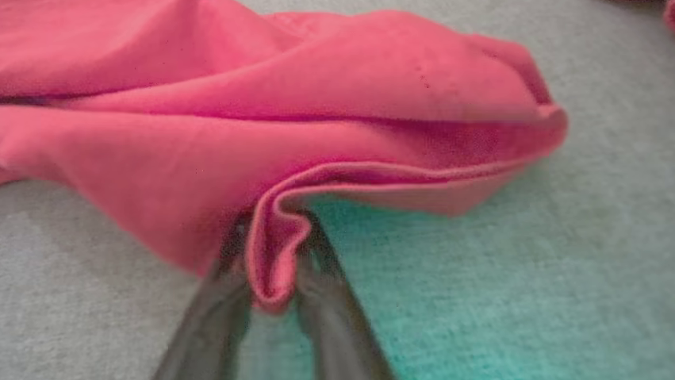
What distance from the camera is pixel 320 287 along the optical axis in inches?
2.95

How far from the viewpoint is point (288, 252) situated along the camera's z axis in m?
0.086

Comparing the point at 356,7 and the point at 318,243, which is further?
the point at 356,7

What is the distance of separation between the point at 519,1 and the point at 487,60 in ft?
0.331

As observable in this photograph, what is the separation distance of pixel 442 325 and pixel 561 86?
3.70 inches

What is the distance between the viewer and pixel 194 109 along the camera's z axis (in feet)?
0.332

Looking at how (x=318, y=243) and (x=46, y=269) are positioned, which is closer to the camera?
(x=318, y=243)

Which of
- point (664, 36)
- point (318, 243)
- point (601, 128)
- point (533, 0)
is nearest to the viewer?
point (318, 243)

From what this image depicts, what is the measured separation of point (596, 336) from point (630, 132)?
2.60 inches

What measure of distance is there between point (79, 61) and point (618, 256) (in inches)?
6.40

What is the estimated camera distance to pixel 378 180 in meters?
0.095

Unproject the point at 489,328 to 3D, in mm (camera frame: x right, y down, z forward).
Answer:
(34, 31, 95)

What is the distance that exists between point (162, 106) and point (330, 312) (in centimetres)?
7.3

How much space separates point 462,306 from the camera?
98 millimetres

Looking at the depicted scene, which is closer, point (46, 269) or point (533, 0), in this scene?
point (46, 269)

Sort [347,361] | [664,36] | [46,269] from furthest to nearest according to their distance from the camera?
1. [664,36]
2. [46,269]
3. [347,361]

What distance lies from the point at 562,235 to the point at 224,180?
0.281ft

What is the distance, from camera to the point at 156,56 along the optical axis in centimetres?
12.2

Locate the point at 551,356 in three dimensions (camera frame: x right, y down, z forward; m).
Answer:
(0.045, 0.036, 0.091)

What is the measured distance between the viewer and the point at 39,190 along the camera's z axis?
0.128 metres

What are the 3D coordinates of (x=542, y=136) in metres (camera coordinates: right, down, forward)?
(0.049, -0.013, 0.104)

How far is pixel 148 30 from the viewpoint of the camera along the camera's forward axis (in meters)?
0.123

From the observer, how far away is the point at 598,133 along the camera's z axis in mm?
128
